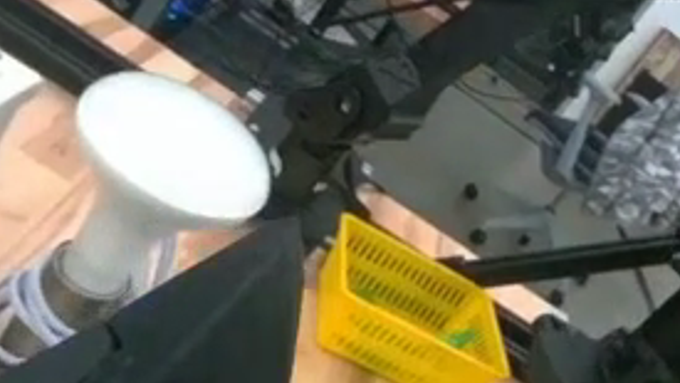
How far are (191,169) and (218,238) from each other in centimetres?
29.8

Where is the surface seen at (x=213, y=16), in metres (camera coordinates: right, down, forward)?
(-0.466, -0.661, 3.026)

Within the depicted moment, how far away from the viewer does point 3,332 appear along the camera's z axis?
431mm

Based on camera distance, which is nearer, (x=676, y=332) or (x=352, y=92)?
(x=676, y=332)

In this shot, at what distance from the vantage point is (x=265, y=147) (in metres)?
0.753

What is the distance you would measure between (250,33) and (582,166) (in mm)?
1424

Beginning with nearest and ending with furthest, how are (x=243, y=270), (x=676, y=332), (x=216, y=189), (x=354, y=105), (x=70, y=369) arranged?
(x=70, y=369), (x=243, y=270), (x=216, y=189), (x=676, y=332), (x=354, y=105)

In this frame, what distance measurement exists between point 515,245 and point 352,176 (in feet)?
8.192

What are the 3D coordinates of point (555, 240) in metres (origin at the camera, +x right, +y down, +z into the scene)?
(0.902, 0.206, 3.312)

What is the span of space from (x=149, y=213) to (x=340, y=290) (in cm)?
25.7

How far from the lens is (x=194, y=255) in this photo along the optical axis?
624 mm

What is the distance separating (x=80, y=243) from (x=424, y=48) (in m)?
0.334

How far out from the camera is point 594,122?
10.831ft

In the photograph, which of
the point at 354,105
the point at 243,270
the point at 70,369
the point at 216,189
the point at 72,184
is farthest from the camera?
the point at 354,105

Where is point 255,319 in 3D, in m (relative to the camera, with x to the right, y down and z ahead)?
(-0.009, 0.013, 0.088)

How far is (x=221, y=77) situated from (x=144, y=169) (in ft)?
7.715

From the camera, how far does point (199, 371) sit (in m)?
0.074

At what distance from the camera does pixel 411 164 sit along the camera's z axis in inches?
131.95

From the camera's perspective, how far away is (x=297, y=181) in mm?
712

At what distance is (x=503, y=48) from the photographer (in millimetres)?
601

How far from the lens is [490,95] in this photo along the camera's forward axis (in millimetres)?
4069

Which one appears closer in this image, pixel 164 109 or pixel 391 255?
pixel 164 109

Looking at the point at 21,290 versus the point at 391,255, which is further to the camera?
the point at 391,255
